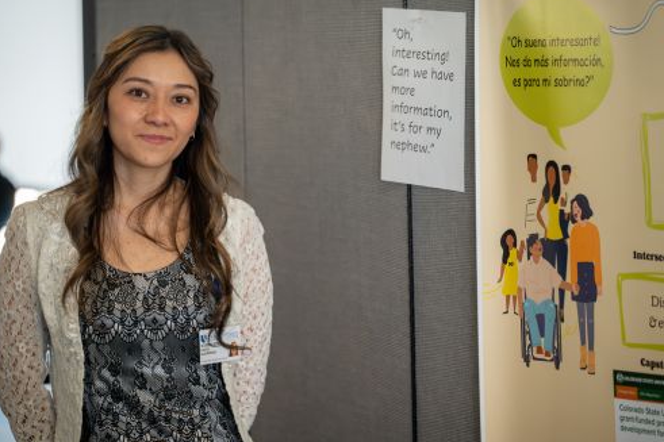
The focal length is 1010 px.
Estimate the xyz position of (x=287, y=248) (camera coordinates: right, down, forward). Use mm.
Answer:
(-170, 103, 3850)

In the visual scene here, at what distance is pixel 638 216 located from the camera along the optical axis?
2617 millimetres

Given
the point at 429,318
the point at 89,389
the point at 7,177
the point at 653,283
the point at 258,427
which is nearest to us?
the point at 89,389

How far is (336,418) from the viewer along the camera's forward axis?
3.72 meters

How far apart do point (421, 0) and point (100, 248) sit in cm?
149

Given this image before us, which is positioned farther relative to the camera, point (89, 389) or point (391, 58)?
point (391, 58)

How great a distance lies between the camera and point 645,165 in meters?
2.59

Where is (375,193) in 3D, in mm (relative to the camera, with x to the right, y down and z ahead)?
(148, -92, 3443)

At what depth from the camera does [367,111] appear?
346 centimetres

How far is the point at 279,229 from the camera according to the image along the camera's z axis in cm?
388

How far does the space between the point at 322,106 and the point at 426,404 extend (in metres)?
1.12

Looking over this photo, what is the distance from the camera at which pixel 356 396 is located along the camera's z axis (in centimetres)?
361

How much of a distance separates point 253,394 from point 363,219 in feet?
4.18

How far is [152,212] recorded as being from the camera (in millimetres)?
2268

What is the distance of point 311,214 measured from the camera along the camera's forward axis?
12.2 feet

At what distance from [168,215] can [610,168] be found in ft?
3.89

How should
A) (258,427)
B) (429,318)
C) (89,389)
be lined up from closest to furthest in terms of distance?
(89,389), (429,318), (258,427)

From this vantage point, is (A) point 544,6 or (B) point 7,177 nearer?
(A) point 544,6

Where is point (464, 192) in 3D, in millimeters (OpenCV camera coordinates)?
(411, -88, 3125)

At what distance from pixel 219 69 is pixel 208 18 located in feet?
0.68

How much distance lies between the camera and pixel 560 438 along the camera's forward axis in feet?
9.36

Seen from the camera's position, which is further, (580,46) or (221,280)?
(580,46)

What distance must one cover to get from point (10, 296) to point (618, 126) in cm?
157
